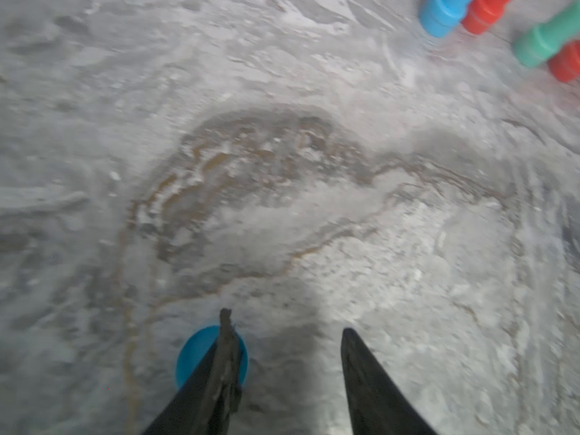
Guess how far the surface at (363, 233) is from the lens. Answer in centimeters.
12.2

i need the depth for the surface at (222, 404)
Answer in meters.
0.082

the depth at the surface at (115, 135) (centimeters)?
10.2

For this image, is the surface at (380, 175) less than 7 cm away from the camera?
no

